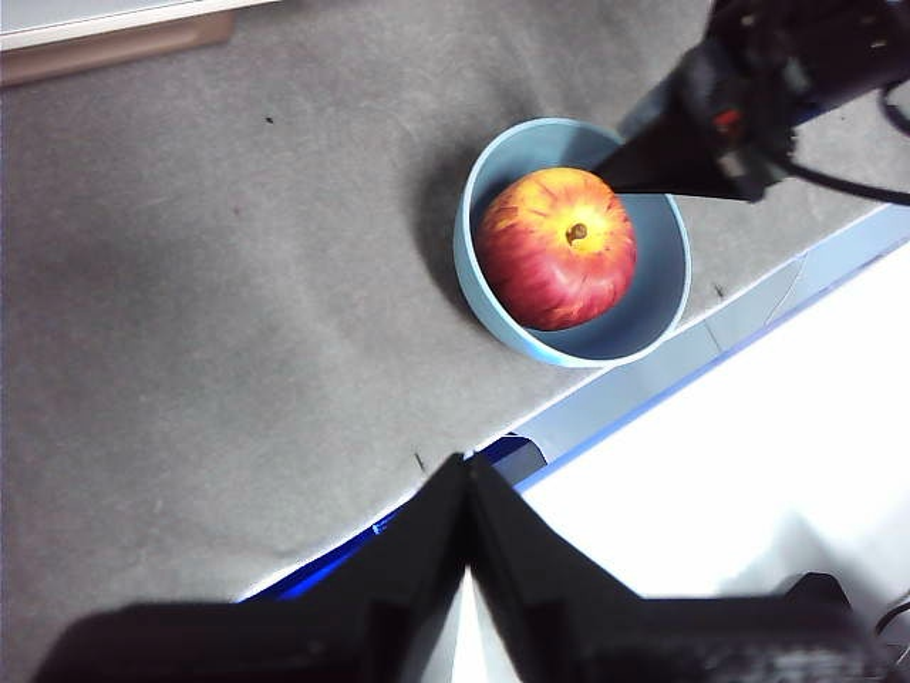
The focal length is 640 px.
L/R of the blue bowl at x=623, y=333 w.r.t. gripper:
Right
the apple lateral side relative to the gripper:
Right
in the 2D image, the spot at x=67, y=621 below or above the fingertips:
Below
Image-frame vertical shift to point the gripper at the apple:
Up
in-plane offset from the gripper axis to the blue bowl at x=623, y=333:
Right by 3.0 inches, down by 1.4 inches
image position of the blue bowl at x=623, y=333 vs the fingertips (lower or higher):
Higher
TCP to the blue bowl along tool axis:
7.5 inches
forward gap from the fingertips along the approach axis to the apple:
6.7 inches
